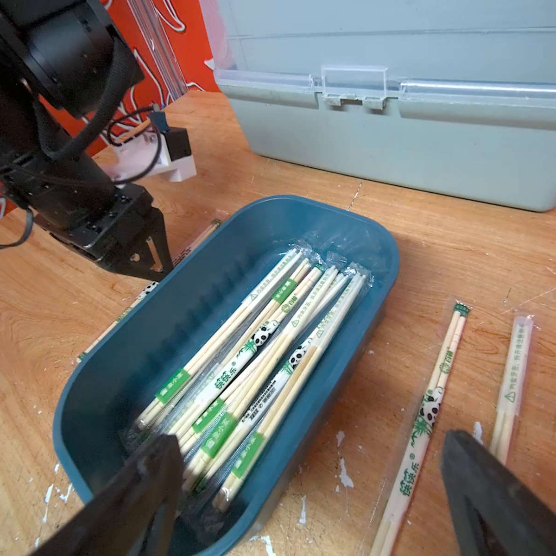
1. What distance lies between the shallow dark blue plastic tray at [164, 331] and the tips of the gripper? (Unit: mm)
Around 217 millimeters.
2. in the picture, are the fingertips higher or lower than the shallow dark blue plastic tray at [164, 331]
Lower.
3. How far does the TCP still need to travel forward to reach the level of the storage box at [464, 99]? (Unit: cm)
Around 23.6 centimeters.
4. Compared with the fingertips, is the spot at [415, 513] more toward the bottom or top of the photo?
Bottom.
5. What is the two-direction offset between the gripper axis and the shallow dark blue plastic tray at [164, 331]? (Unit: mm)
130 millimeters to the left and 76 millimeters down.
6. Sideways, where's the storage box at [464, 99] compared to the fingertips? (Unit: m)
0.128 meters to the right.
